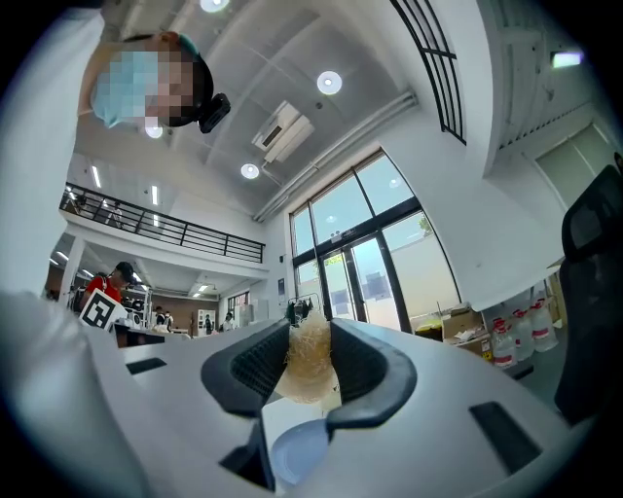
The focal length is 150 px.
lens-to-surface at (353, 171) distance ... 3.51m.
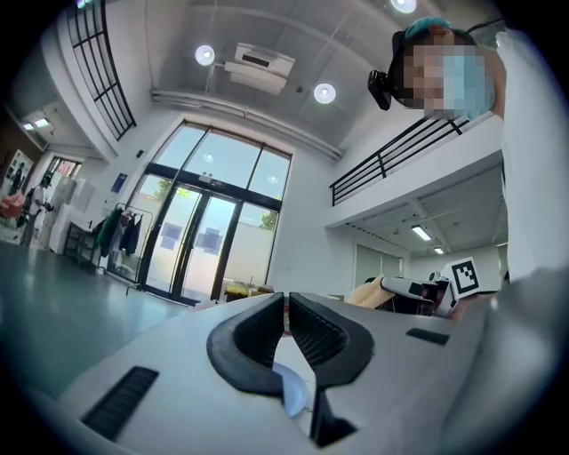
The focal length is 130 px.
lens-to-surface at (190, 182) distance ... 2.52m.
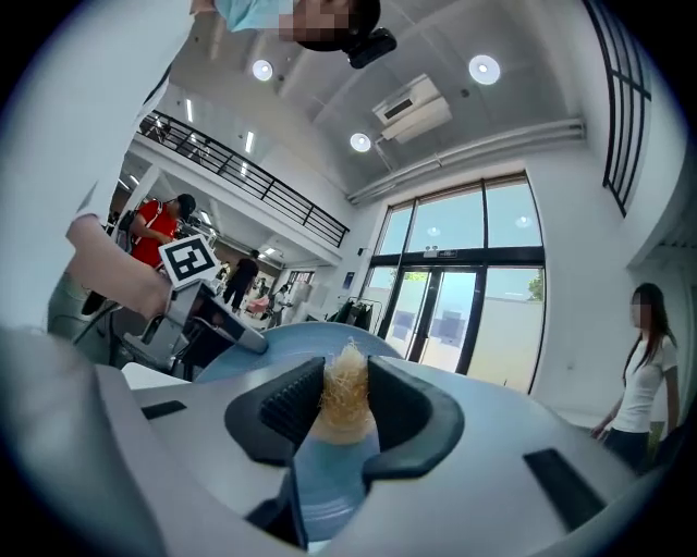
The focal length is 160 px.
lens-to-surface at (308, 157) distance ... 4.36m.
